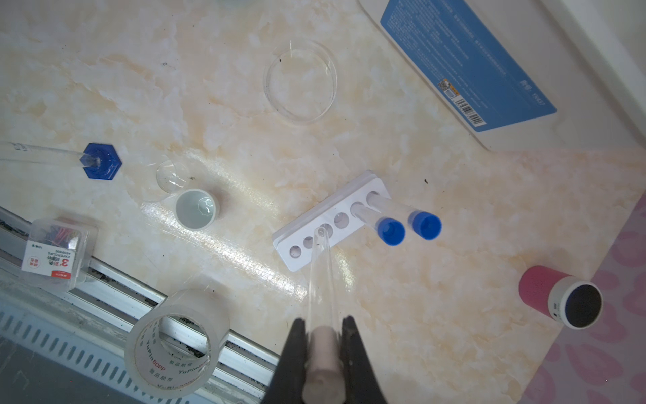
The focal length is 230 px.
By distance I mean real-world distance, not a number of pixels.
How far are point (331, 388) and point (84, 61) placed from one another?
1.305ft

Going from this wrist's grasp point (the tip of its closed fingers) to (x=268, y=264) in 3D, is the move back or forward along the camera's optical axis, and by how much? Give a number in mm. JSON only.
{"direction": "forward", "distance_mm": 209}

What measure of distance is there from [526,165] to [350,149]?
26.2cm

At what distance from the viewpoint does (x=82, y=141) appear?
26.9 cm

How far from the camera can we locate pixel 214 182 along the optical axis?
0.945 feet

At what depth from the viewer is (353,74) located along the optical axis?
29.5 centimetres

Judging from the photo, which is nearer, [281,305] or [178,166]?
[178,166]

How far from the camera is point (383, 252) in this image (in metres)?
0.32

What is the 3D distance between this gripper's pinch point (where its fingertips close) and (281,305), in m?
0.23

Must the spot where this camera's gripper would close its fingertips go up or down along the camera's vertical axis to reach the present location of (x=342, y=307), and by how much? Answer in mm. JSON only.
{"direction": "down", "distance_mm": 87}

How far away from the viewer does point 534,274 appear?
0.33 m

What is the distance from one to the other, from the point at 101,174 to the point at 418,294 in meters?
0.43

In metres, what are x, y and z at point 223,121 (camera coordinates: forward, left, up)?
(0.283, 0.122, 0.095)

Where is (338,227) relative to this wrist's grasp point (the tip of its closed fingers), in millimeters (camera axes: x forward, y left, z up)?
(164, -21, 24)

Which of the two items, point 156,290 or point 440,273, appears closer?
point 156,290

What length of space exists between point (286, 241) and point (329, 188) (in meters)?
0.09

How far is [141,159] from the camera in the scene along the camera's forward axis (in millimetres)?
277

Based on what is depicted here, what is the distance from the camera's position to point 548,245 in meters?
0.34

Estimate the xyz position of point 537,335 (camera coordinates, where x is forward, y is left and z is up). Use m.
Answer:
(0.353, -0.339, -0.194)

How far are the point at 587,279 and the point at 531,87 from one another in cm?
34.7

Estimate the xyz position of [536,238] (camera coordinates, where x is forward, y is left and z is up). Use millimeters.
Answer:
(340, -324, -50)

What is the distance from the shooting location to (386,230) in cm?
14.4

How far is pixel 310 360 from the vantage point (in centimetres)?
7.3

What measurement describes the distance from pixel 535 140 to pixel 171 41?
42.5 centimetres
